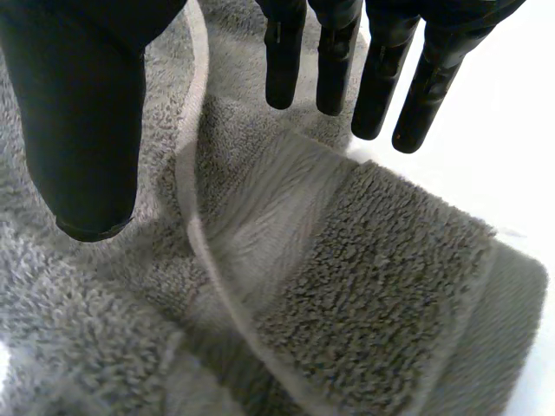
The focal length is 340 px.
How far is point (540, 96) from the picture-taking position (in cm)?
27.5

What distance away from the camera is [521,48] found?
0.316m

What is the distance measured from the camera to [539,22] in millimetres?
356

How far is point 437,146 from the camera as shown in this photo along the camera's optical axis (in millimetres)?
224

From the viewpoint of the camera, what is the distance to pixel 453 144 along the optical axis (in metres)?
0.228

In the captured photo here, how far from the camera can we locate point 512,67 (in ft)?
0.971

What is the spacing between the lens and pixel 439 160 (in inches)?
8.57

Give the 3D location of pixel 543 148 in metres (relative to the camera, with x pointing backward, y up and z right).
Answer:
(-0.237, 0.040, 0.188)

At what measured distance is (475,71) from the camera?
0.282 meters

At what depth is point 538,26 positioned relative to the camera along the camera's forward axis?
1.147 ft
